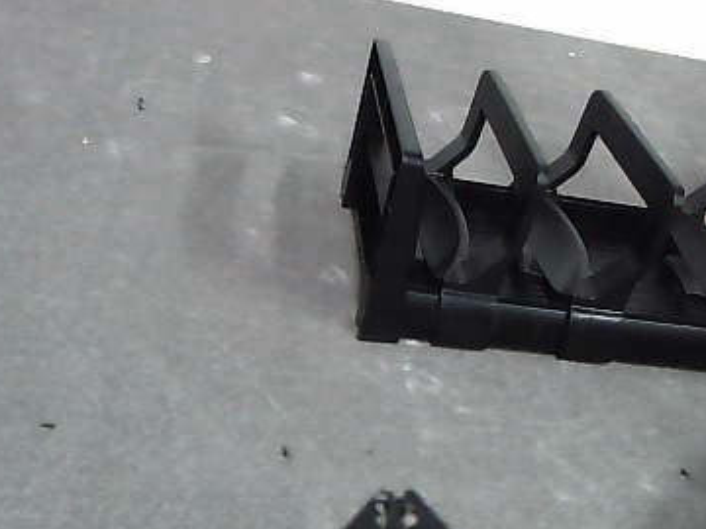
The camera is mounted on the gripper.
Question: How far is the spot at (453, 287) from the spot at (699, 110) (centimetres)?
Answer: 40.0 centimetres.

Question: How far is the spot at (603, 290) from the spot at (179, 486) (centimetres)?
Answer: 19.8 centimetres.

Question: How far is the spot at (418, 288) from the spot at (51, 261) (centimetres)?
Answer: 14.2 centimetres.

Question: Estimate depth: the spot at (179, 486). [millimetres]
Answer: 268 millimetres.

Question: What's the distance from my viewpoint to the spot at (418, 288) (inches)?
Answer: 13.9 inches.

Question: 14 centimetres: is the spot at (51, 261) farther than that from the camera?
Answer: Yes.

